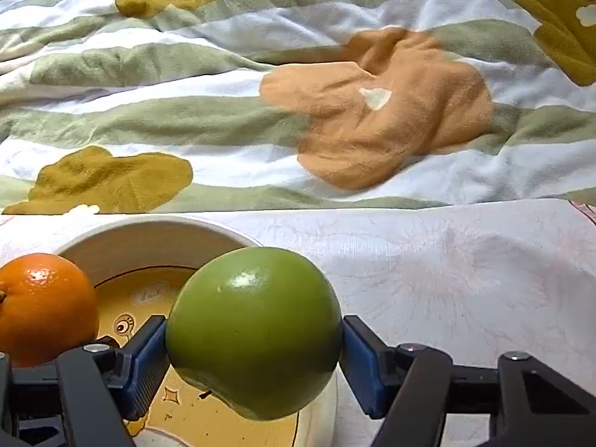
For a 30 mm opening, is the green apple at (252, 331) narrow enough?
No.
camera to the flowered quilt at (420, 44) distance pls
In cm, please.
58.3 cm, roughly.
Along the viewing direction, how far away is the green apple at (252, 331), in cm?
11.5 cm.
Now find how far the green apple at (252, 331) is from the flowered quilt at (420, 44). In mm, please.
Roughly 578 mm in a straight line.
